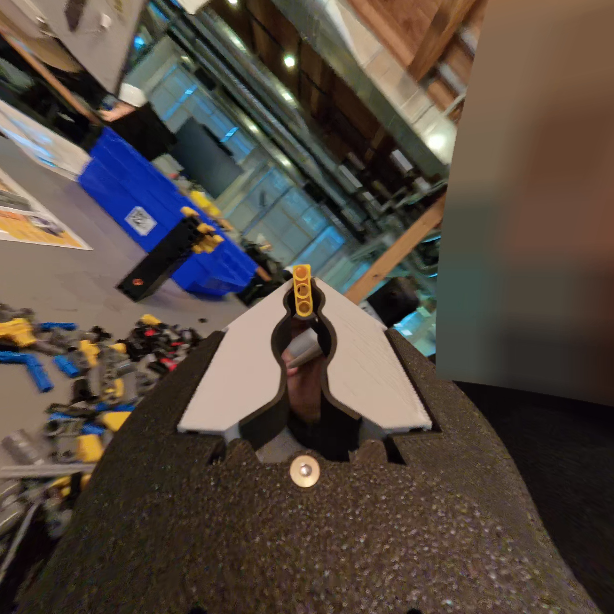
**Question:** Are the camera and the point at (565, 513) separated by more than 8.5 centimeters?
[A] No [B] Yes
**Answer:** [B]

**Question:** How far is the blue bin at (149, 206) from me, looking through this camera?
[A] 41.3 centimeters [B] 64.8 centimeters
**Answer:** [A]

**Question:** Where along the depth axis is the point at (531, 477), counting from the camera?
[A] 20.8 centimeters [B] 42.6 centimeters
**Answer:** [A]

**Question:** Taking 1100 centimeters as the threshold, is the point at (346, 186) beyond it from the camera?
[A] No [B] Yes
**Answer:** [A]

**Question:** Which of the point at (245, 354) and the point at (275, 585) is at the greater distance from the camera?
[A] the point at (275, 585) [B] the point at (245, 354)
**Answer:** [B]

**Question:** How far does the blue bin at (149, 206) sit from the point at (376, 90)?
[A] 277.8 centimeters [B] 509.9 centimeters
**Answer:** [A]

